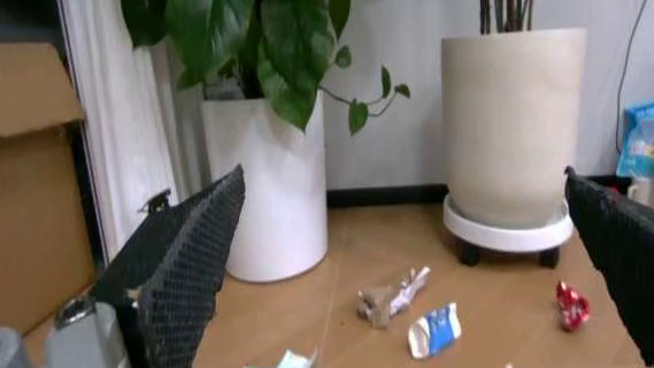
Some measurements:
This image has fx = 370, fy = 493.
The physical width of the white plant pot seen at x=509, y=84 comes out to 14.2 inches.
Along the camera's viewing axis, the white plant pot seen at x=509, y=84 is 38.2 inches out.
